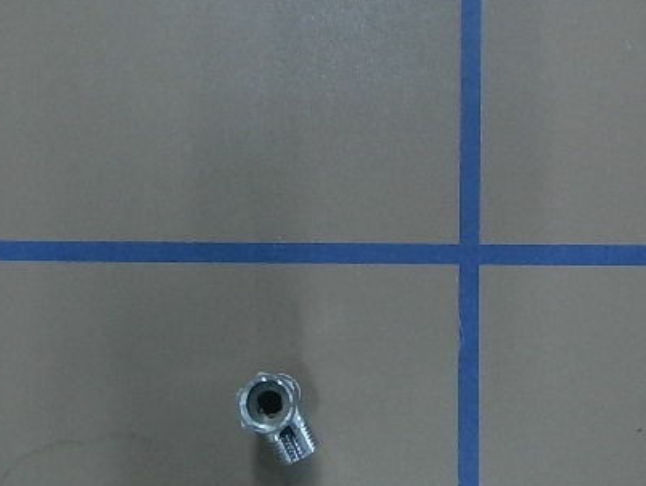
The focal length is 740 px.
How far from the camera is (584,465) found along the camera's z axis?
1.139 ft

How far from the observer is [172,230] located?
14.41 inches

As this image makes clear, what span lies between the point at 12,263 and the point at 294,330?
0.471ft

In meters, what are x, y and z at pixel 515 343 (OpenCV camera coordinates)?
(0.092, 0.048, 0.354)

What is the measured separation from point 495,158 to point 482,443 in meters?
0.138

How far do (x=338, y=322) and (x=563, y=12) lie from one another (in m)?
0.189

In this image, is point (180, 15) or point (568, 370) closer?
point (568, 370)

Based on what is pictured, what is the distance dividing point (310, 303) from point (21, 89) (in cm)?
18.0

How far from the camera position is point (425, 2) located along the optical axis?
37.1cm

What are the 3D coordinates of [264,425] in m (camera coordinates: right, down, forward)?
(-0.024, 0.074, 0.300)

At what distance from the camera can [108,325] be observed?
363 mm

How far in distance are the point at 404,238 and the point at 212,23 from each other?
14.4cm

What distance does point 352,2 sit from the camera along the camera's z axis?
373 mm

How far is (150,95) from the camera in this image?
373 mm

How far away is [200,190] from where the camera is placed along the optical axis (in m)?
0.367

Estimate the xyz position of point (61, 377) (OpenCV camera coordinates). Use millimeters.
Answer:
(-127, 66, 362)

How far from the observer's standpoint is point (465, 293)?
0.357 metres

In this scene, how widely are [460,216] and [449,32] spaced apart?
9.1cm

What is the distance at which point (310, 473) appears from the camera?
0.353 metres
